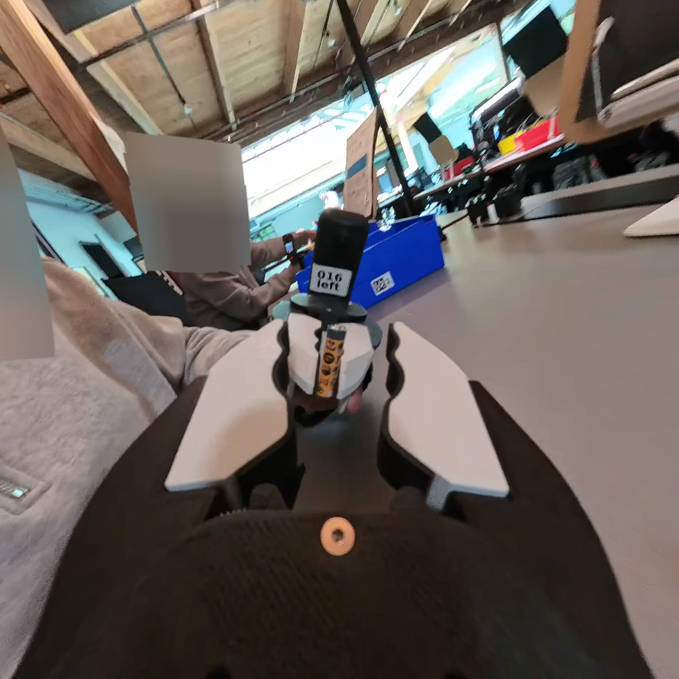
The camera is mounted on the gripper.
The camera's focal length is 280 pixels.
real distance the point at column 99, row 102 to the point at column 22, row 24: 10.5 ft.
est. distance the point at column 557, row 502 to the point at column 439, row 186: 10.3 ft.
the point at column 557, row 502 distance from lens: 0.2 ft.
